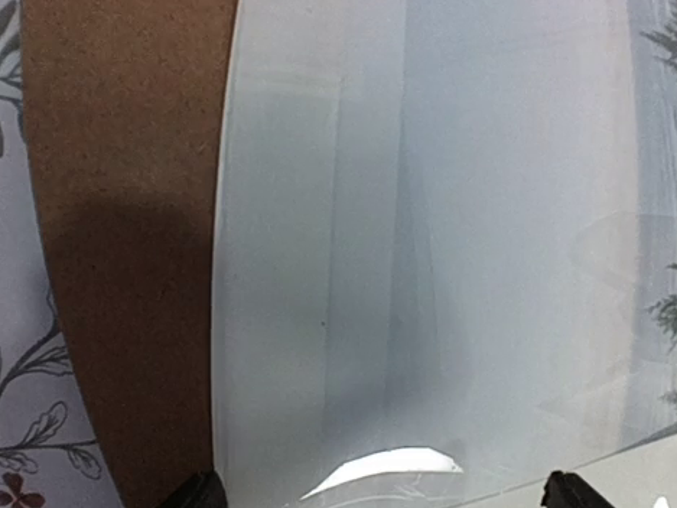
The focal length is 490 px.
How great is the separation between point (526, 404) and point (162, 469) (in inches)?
3.93

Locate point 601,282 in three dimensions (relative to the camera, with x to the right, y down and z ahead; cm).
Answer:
(8.4, 0.9, 14.2)

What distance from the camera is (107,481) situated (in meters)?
0.094

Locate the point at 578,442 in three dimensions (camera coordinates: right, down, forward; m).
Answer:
(0.078, 0.063, 0.142)

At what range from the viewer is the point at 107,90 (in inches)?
3.60

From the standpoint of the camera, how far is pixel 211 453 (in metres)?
0.101

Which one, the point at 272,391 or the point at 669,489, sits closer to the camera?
the point at 272,391

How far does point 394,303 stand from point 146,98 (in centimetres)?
7.3

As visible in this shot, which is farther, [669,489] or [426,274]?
[669,489]

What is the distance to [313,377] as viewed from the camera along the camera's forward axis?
10.9cm

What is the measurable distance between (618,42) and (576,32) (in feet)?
0.077

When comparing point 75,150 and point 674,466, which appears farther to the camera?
point 674,466

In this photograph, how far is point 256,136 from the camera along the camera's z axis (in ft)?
0.342

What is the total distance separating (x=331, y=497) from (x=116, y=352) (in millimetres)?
61

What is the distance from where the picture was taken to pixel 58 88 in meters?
0.087

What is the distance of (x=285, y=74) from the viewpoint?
106mm

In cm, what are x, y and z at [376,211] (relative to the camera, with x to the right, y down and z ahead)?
(0.9, -1.0, 11.4)

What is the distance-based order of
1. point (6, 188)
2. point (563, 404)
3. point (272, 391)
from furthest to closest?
point (563, 404) > point (272, 391) > point (6, 188)

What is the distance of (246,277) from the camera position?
104 mm

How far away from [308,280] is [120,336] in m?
0.043

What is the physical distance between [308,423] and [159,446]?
34mm

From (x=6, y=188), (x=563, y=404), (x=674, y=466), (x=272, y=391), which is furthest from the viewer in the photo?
(x=674, y=466)

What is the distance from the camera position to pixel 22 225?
8.7 cm
